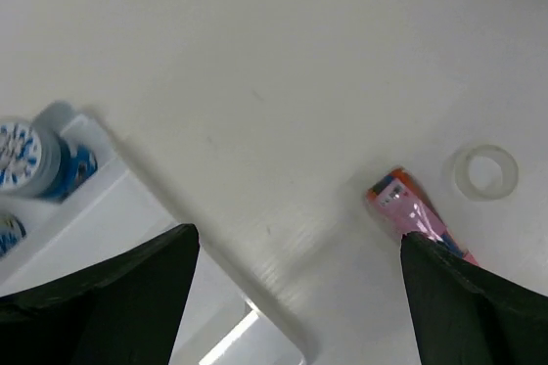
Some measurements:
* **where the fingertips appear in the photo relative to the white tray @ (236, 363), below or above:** above
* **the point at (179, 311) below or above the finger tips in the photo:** below
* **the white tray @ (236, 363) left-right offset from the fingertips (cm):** 6.2 to the left
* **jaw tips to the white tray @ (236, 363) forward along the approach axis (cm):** 1.8
